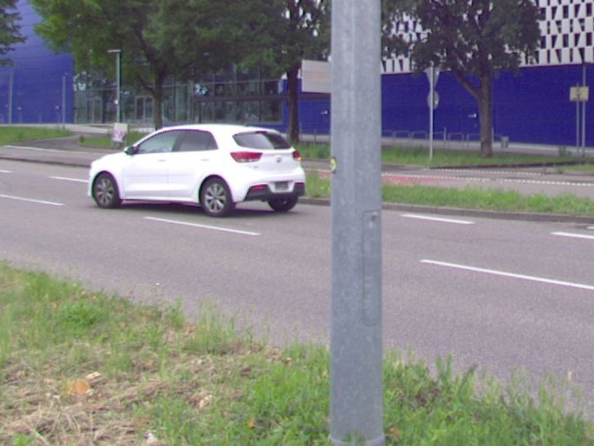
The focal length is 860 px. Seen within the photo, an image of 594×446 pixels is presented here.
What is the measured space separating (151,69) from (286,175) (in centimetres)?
3792

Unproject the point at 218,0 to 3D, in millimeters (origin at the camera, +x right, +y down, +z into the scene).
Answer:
(-3542, -9795, 39549)

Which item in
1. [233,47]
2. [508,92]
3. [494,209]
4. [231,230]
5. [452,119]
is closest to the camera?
[231,230]

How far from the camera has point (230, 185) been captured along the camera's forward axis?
1382cm

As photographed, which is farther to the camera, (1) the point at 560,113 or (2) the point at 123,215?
(1) the point at 560,113

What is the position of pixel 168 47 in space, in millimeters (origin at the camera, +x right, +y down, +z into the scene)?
(-6540, -8820, 45697)

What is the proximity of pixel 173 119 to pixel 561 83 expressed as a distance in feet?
118

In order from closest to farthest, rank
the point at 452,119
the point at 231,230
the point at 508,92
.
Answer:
the point at 231,230 → the point at 508,92 → the point at 452,119

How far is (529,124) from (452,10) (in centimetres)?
1167

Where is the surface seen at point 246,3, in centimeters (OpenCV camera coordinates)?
(-255, -1077, 4411)

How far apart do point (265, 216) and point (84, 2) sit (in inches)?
1365

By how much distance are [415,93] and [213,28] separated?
1349 centimetres

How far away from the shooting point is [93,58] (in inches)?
1830

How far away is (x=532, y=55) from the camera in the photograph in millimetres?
37072

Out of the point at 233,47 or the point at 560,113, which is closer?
the point at 233,47

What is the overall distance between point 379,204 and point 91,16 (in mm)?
34454

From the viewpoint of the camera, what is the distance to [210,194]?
14.1 metres

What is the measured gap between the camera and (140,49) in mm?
50531

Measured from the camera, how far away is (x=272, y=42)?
38.3 meters

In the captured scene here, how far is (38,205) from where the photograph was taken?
16.8 metres

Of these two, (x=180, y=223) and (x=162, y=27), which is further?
(x=162, y=27)

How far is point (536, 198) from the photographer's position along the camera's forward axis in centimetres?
1615

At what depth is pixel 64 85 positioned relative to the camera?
68.4 m
